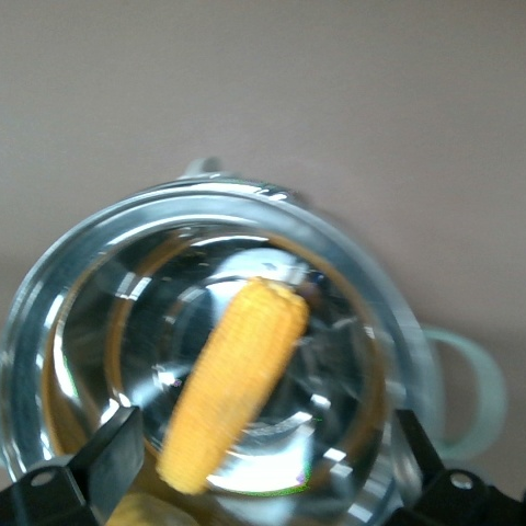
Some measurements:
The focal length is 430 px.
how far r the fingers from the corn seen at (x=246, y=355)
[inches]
3.5 in
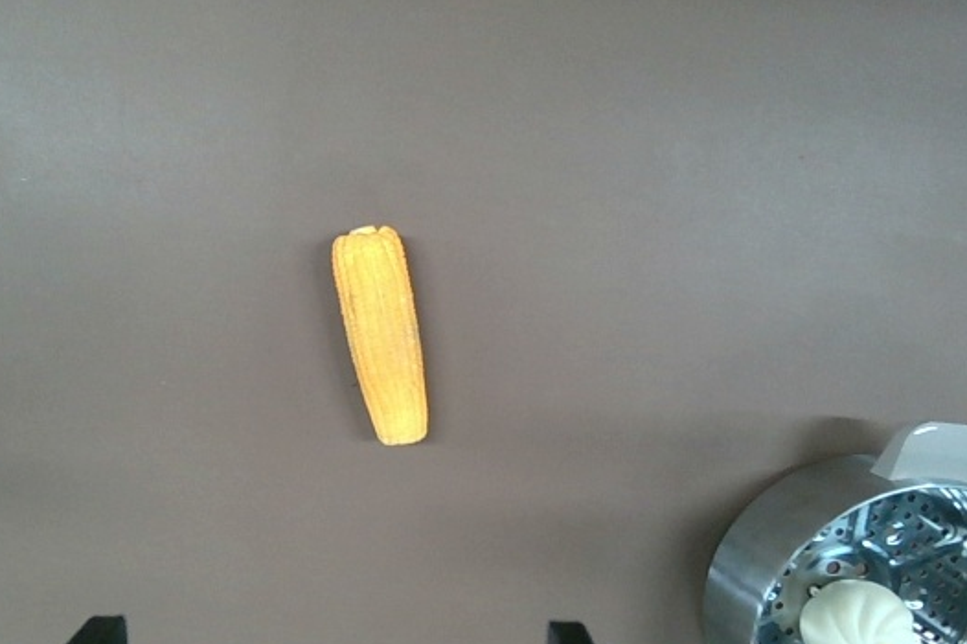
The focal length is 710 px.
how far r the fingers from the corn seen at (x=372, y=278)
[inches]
13.2 in
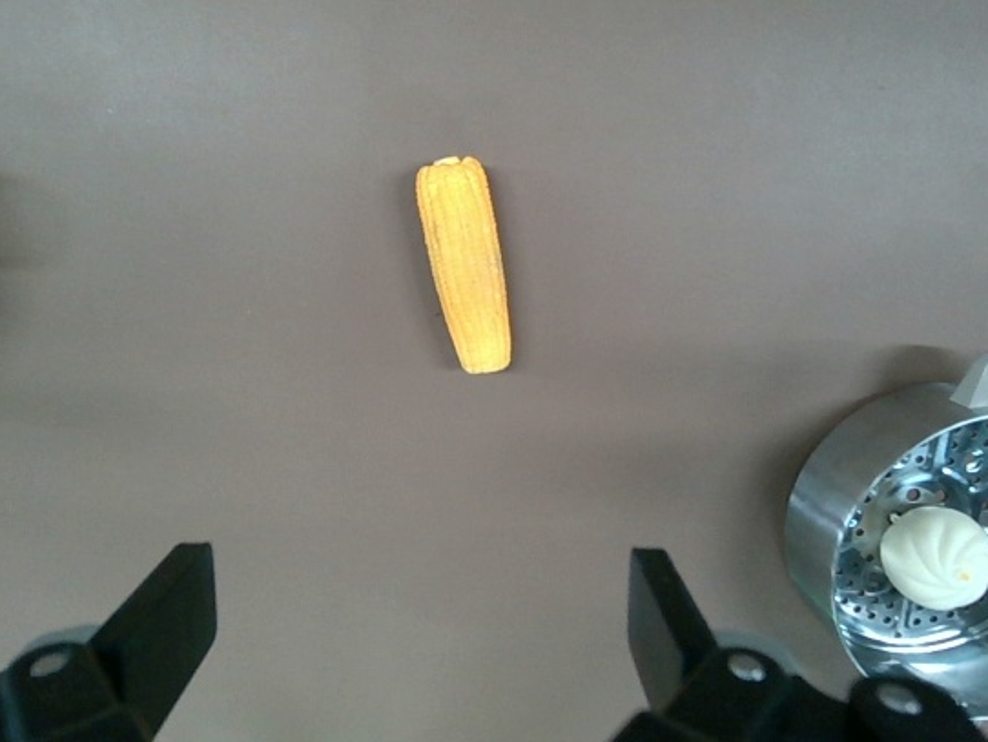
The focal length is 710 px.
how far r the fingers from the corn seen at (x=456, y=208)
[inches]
13.2 in
